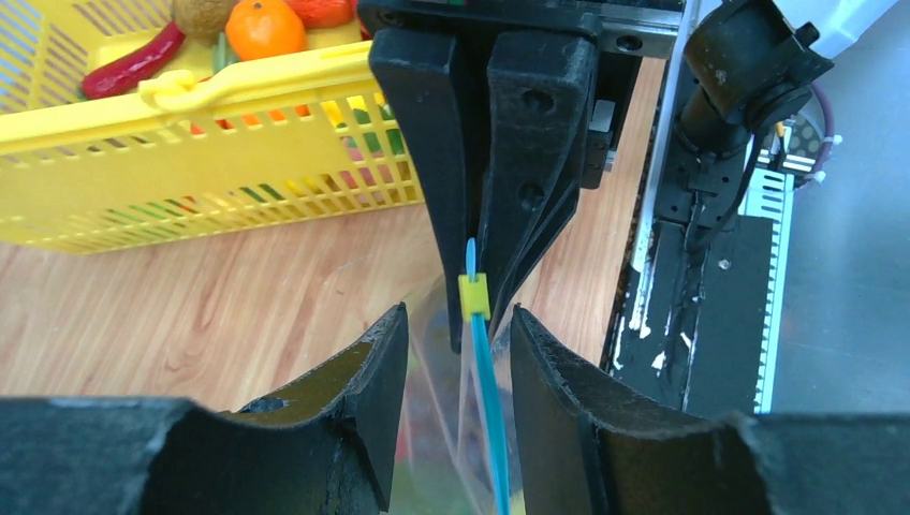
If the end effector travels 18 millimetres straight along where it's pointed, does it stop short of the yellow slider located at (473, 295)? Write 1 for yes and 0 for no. 0
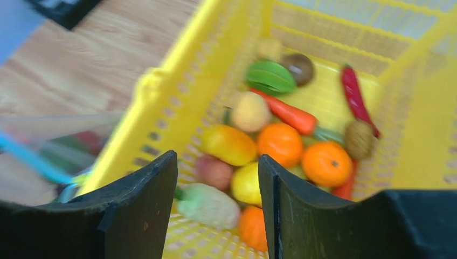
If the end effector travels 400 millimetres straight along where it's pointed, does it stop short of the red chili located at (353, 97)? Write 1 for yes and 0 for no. 0
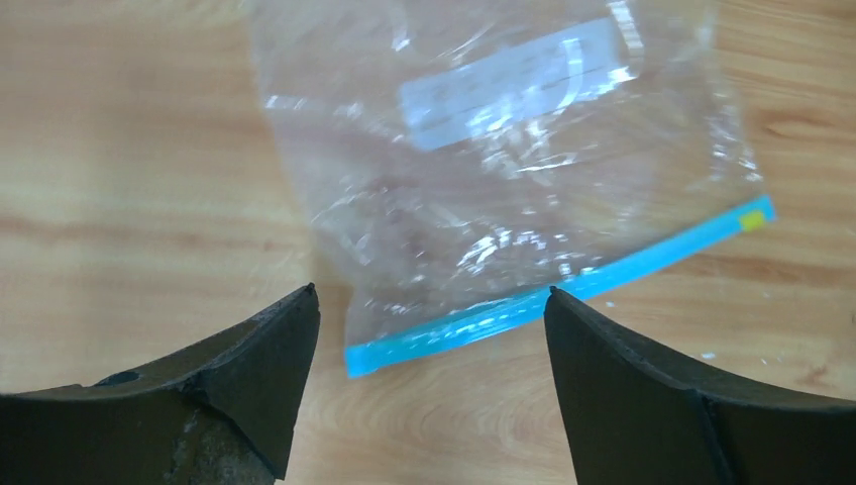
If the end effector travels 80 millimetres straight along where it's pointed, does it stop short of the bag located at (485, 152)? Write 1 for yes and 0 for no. 1
